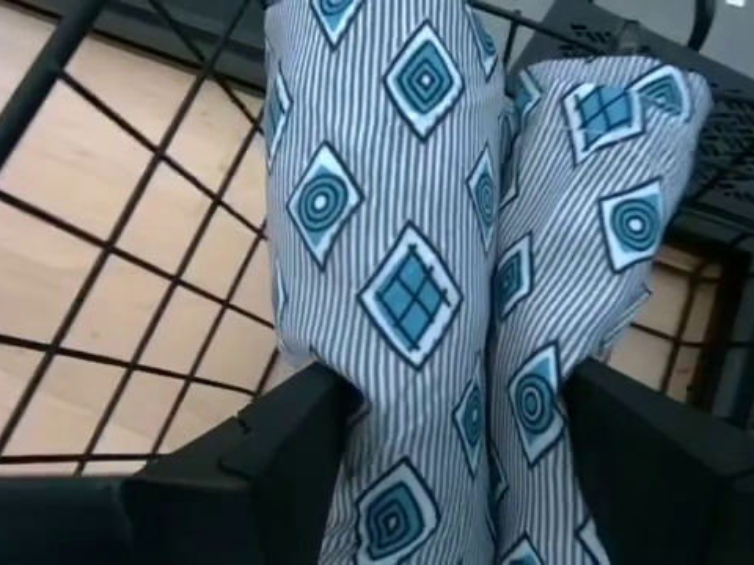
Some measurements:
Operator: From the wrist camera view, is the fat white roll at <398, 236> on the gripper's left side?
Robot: yes
